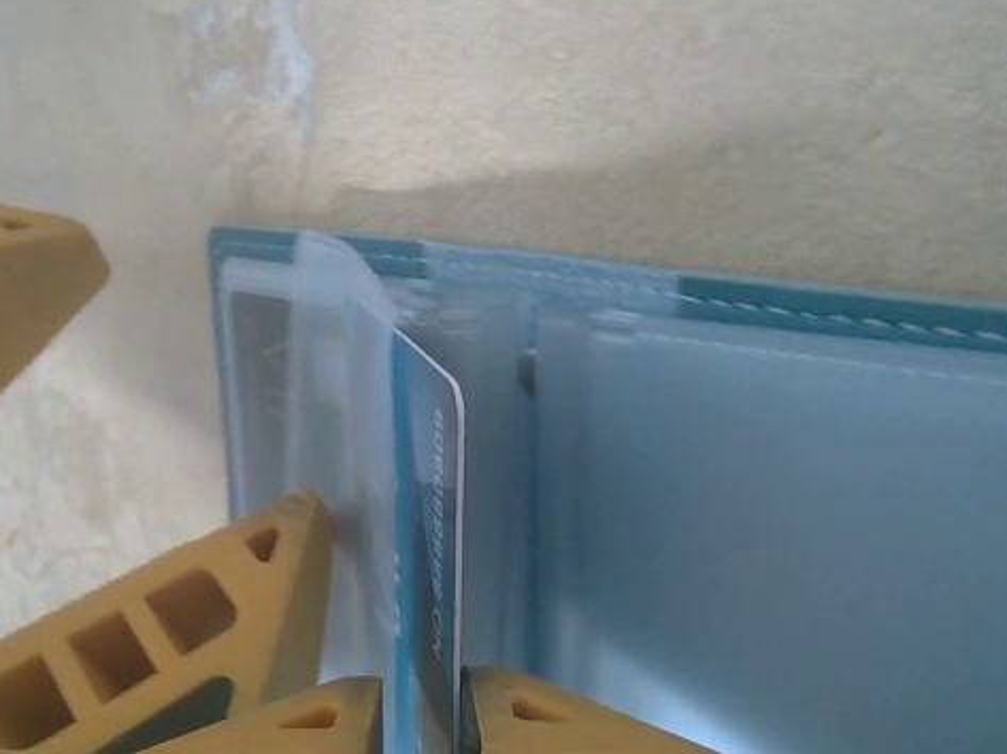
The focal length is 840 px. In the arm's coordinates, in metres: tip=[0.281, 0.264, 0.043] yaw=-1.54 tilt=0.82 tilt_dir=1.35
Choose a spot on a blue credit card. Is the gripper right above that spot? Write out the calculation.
Blue credit card: at (426, 499)
Where the gripper would land: (585, 615)
Offset right in the picture ≈ -0.012 m
Offset up in the picture ≈ 0.018 m
Picture right, in the arm's axes = (cos(yaw), sin(yaw)) = (cos(-1.54), sin(-1.54)) = (0.031, -1.000)
Picture up, in the arm's axes = (-sin(yaw), cos(yaw)) = (1.000, 0.031)
Move = offset right · picture right + offset up · picture up = -0.012 · (0.031, -1.000) + 0.018 · (1.000, 0.031) = (0.018, 0.013) m
Target = tip + move = (0.281, 0.264) + (0.018, 0.013) = (0.299, 0.277) m
Length of the move = √(0.018² + 0.013²) = 0.022 m
Lined up (within 0.02 m)? 0.022 ≥ 0.02, so no
